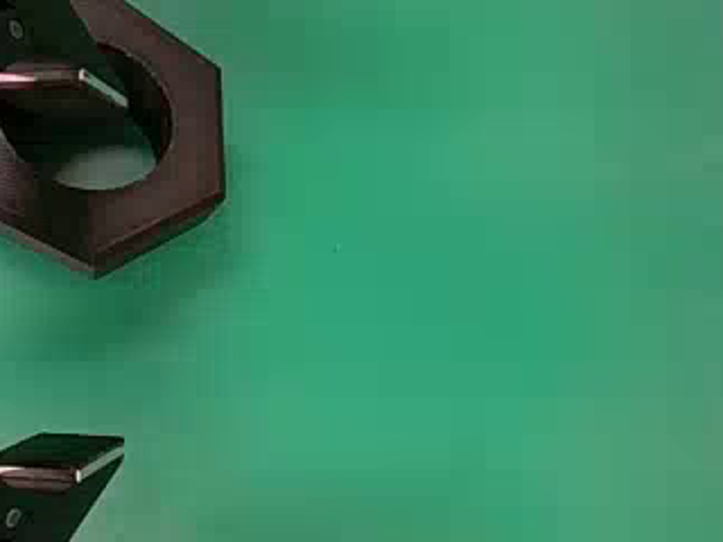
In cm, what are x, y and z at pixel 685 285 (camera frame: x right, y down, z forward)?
(26.9, 1.2, 40.6)

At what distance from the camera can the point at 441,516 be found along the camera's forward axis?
264mm

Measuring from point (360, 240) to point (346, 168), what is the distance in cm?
3.9

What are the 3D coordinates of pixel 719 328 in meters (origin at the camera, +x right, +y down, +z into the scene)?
(0.309, 0.050, 0.423)

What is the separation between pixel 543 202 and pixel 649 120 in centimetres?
15.4

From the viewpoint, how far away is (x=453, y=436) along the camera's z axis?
0.273 metres

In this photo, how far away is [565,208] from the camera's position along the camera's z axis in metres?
0.342

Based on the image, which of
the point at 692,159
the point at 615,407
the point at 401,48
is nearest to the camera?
the point at 401,48

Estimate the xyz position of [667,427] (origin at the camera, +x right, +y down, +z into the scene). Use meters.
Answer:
(0.236, 0.121, 0.376)

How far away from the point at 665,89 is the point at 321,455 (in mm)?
411

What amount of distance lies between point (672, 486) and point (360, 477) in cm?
27.8

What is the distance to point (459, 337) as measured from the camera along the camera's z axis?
282 mm

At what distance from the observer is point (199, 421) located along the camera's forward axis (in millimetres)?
213

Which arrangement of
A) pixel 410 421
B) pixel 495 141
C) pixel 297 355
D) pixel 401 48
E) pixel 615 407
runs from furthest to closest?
pixel 615 407 → pixel 495 141 → pixel 401 48 → pixel 410 421 → pixel 297 355

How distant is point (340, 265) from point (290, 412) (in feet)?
0.249

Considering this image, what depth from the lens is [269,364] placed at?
228 mm

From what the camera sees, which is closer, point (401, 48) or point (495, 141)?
point (401, 48)

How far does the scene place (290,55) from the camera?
251 millimetres

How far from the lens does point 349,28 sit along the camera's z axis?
0.880 ft

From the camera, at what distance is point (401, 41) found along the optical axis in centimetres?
28.4

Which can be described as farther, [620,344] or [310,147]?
[620,344]

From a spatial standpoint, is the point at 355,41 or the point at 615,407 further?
the point at 615,407

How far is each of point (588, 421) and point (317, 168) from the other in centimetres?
25.0
